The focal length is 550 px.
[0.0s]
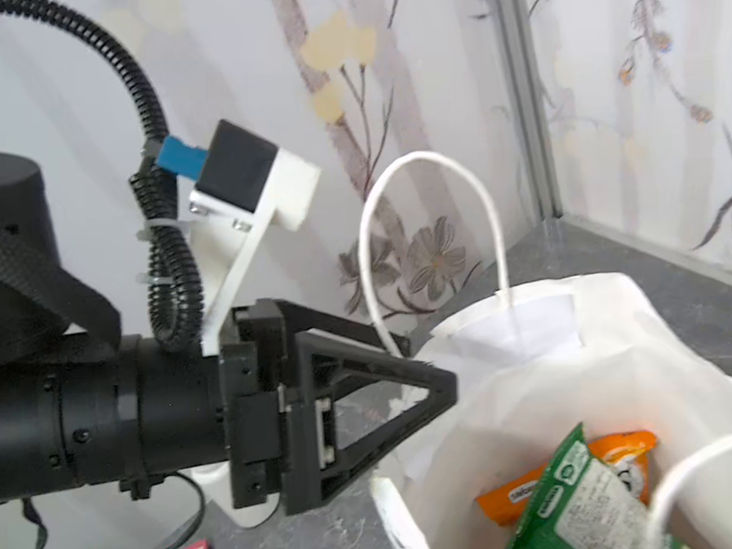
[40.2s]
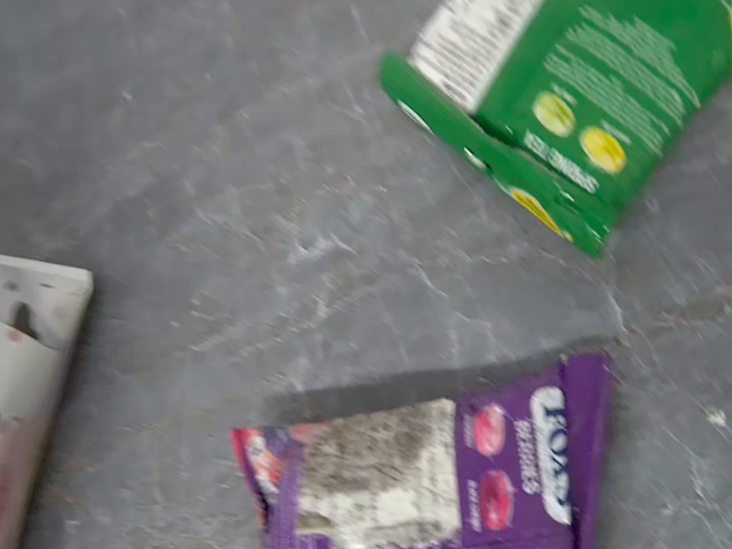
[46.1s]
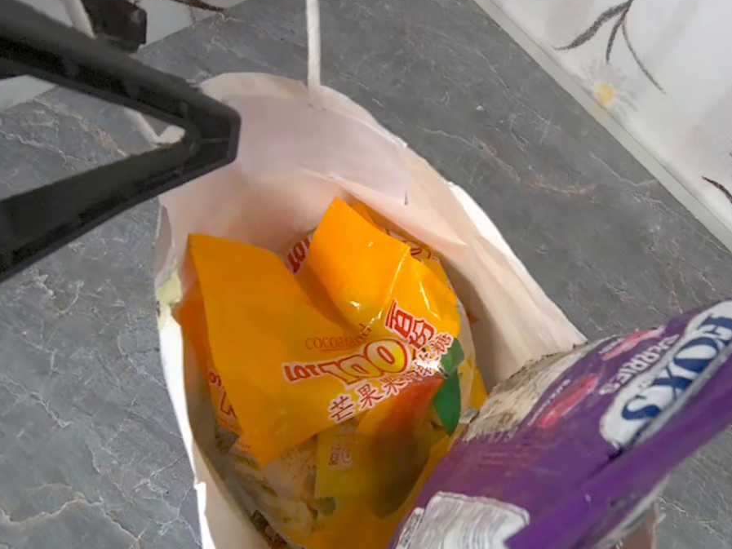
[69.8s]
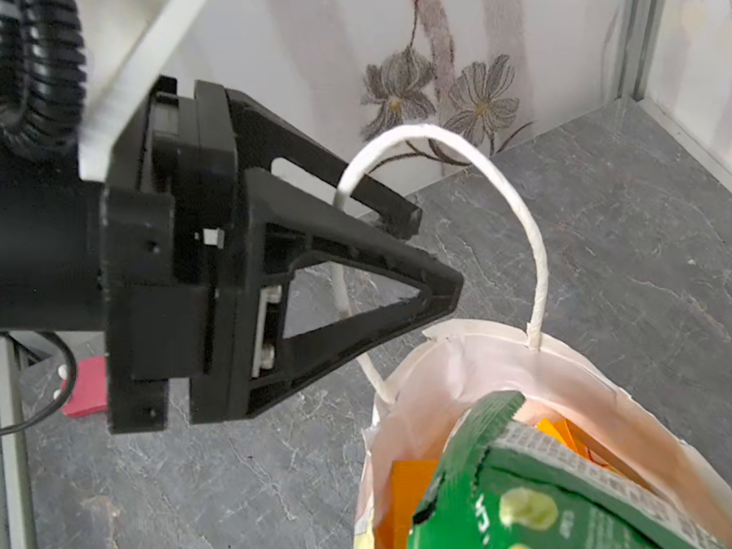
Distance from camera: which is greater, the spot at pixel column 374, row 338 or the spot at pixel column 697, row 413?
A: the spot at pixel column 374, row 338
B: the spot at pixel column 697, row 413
B

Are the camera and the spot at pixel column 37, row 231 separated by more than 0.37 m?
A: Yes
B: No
B

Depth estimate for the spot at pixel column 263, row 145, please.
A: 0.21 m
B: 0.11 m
A

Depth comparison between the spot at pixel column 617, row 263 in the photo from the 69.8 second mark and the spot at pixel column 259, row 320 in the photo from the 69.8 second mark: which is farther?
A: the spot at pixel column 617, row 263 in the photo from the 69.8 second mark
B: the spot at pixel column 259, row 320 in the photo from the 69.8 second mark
A

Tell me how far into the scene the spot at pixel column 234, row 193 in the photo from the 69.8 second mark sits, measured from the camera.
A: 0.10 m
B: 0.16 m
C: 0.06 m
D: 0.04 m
B

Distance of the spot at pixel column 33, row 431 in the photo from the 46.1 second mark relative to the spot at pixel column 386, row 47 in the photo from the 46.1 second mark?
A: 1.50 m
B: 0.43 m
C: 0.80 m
B

